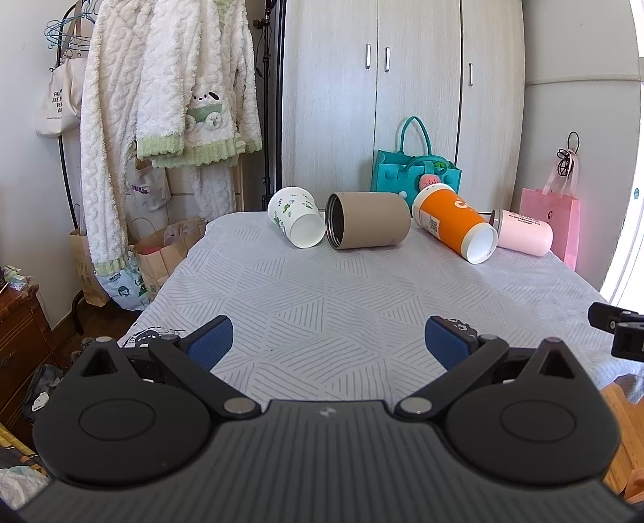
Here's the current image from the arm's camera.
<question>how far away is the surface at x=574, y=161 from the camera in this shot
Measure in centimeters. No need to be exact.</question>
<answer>Approximately 74 centimeters</answer>
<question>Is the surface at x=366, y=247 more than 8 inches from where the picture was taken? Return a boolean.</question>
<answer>True</answer>
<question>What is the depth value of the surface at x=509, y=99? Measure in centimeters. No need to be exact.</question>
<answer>Approximately 99 centimeters</answer>
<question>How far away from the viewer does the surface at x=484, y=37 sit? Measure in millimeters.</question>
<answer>Approximately 866 millimeters</answer>
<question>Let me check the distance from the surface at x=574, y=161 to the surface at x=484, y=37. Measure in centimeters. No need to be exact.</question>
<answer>Approximately 62 centimeters</answer>
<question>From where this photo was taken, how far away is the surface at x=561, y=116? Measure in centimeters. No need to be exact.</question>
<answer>Approximately 80 centimeters</answer>
